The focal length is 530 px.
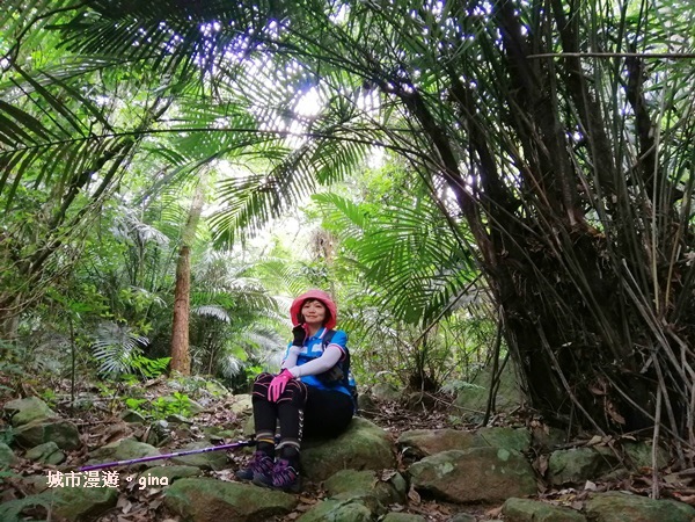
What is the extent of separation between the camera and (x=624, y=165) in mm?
2219

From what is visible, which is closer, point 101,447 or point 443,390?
point 101,447

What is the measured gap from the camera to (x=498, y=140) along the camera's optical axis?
218cm

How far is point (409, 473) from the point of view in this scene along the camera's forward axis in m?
2.14

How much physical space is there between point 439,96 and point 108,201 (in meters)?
1.97

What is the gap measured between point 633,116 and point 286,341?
8082 millimetres

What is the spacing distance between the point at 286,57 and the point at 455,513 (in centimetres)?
196

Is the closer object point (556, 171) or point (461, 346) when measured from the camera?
point (556, 171)

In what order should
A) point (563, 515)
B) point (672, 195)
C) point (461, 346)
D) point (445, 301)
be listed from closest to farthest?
1. point (563, 515)
2. point (672, 195)
3. point (445, 301)
4. point (461, 346)

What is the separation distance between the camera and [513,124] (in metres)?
2.21

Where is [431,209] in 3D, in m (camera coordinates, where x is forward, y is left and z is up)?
(3.01, -0.48, 0.29)

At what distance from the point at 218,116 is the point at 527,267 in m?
1.71

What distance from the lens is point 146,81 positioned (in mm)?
3004

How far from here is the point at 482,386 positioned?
3285mm

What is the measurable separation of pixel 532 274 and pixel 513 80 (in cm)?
80

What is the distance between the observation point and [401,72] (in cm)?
226

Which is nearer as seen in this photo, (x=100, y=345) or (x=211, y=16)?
(x=211, y=16)

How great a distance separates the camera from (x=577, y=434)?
2.17 metres

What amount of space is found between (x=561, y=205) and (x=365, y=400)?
1.98 meters

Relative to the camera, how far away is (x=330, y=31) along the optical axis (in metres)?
2.07

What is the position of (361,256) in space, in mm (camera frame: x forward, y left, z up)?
(3350, -92, 26)

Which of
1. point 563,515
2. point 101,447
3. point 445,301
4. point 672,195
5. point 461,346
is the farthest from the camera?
point 461,346

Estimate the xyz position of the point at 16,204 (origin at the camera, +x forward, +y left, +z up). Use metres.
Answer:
(2.81, 1.77, 0.30)
